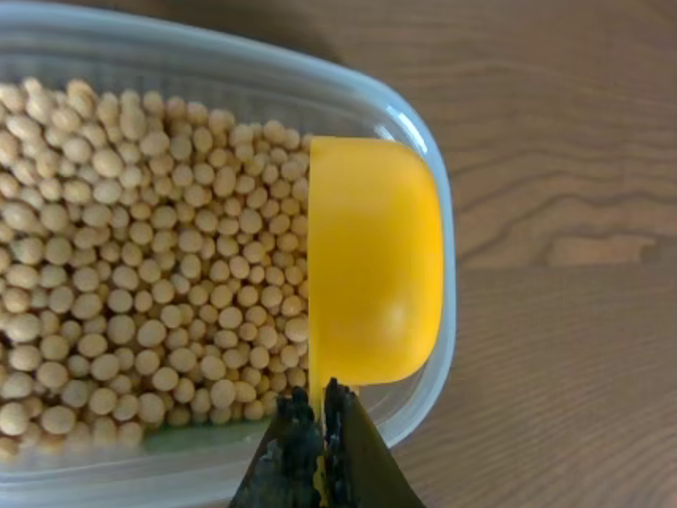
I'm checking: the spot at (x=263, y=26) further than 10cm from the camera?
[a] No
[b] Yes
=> [b]
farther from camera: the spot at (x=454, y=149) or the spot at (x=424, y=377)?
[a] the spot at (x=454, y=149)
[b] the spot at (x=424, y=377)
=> [a]
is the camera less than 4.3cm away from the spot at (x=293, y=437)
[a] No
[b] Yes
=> [a]
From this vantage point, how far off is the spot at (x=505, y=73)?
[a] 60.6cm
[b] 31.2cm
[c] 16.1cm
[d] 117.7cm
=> [b]
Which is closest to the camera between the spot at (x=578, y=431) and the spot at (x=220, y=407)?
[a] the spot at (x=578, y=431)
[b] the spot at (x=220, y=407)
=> [b]
